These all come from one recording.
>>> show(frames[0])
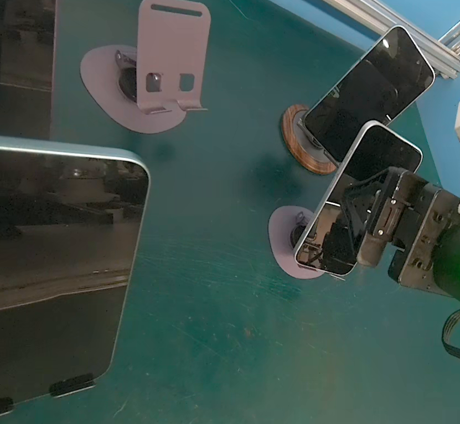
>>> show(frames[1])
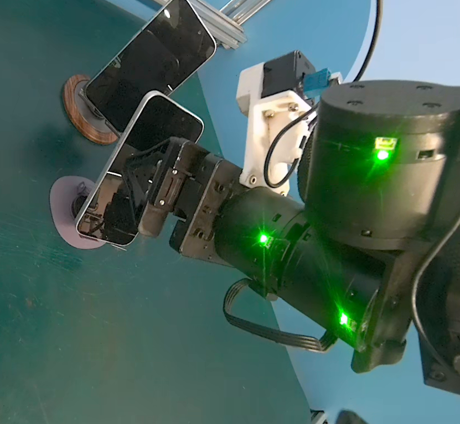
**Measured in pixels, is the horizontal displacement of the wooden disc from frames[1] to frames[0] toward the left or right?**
right

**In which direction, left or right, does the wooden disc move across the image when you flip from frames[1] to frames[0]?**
right

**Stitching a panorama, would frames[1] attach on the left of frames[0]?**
no

